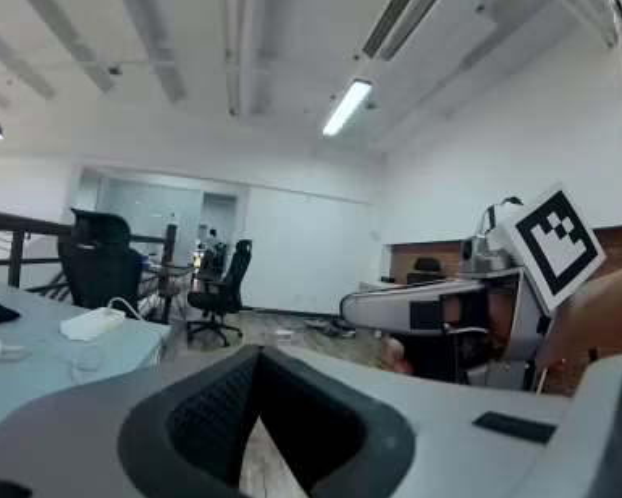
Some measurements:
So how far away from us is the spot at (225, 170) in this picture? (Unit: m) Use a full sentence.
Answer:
The camera is separated from the spot at (225, 170) by 3.84 m.
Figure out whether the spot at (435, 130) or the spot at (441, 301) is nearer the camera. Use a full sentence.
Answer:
Of the spot at (441, 301) and the spot at (435, 130), the one in front from the camera's view is the spot at (441, 301).
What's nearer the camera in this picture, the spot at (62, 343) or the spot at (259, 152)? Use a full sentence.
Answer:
In this photo, of the spot at (62, 343) and the spot at (259, 152), the one closer to the camera is the spot at (62, 343).
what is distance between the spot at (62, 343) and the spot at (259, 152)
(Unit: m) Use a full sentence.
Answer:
The spot at (62, 343) and the spot at (259, 152) are 4.12 m apart.
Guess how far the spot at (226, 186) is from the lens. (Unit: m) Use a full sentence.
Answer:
The photo places the spot at (226, 186) at a depth of 4.52 m.
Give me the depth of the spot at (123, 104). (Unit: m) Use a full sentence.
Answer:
The photo places the spot at (123, 104) at a depth of 3.24 m.
